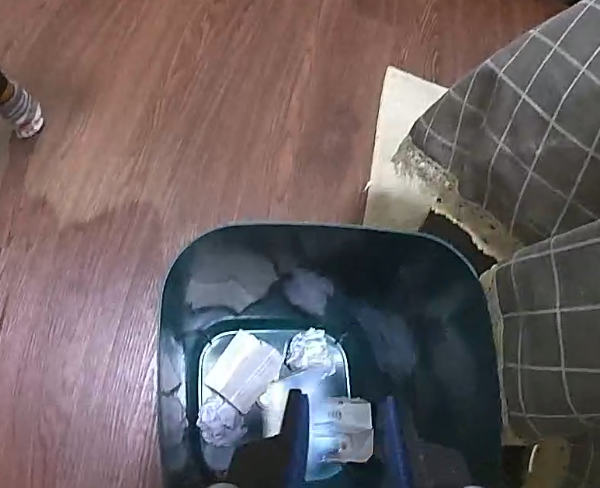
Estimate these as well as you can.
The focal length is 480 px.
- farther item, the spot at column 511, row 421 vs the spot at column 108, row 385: spot at column 108, row 385
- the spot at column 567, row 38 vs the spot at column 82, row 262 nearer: spot at column 567, row 38
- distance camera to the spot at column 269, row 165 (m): 0.656
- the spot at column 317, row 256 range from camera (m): 0.375
